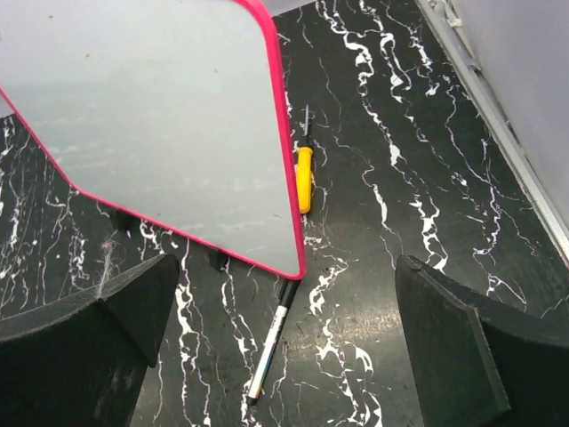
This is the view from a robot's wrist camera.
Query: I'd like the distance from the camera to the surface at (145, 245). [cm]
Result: I'd estimate 48.5 cm.
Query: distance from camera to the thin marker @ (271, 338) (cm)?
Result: The thin marker @ (271, 338) sits about 39.4 cm away.
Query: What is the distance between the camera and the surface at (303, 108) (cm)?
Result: Its depth is about 50.9 cm.
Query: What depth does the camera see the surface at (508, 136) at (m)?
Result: Maybe 0.424 m.
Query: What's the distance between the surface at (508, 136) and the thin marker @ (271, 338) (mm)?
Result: They're about 345 mm apart.
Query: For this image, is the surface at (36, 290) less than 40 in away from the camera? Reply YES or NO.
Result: YES
